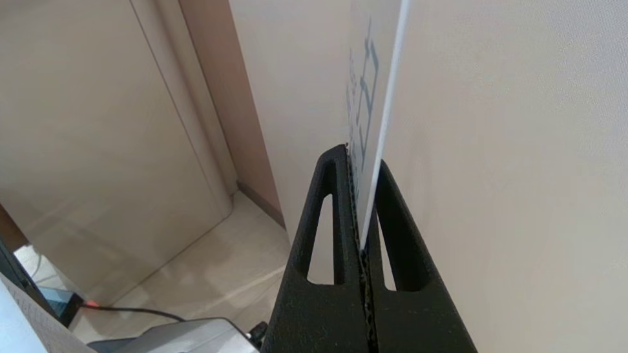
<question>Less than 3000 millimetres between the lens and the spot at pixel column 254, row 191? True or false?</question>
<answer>true</answer>
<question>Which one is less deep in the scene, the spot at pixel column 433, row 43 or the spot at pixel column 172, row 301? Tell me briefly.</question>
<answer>The spot at pixel column 433, row 43, it seems.</answer>
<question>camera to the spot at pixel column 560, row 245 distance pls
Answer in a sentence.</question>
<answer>I'd estimate 434 millimetres.</answer>
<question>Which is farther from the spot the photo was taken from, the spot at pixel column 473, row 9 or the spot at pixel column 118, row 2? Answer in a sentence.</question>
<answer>That would be the spot at pixel column 118, row 2.</answer>
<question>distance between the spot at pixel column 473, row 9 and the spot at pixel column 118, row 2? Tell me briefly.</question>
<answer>Straight line: 658 millimetres.</answer>
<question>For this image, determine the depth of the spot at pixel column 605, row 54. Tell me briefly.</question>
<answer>About 292 millimetres from the camera.</answer>
